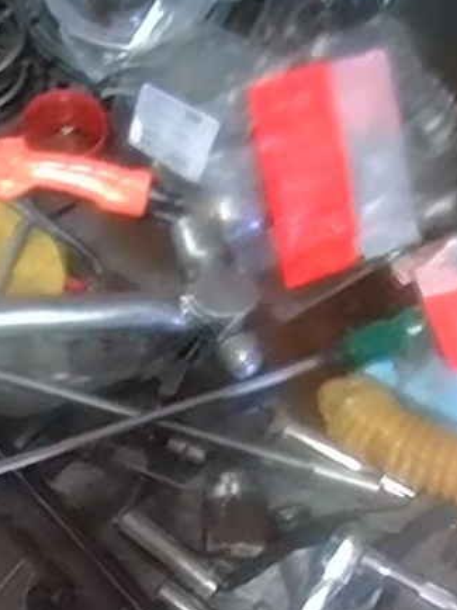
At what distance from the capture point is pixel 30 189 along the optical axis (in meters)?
0.715

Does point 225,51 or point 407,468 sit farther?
point 225,51

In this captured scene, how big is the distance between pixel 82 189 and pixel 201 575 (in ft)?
1.003

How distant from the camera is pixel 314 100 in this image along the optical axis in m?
0.701

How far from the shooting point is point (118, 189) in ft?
2.415

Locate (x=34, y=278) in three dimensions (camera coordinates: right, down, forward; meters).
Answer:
(-0.149, -0.020, 0.721)

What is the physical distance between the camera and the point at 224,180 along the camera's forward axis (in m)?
0.735

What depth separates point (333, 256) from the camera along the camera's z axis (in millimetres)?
736

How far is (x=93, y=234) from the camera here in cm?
77.6

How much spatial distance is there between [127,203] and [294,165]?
13.6 cm

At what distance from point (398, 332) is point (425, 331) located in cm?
2.0

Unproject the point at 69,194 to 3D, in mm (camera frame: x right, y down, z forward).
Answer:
(-123, -85, 729)

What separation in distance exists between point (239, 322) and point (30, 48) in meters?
0.272

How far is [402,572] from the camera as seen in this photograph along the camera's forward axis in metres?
0.605

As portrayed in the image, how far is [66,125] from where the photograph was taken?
2.533ft

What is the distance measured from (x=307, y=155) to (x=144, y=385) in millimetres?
211

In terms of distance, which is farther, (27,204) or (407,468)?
(27,204)

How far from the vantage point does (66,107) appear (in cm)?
76.2

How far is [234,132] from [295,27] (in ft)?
0.415

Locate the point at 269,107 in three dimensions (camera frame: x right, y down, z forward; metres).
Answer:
(0.030, -0.145, 0.697)
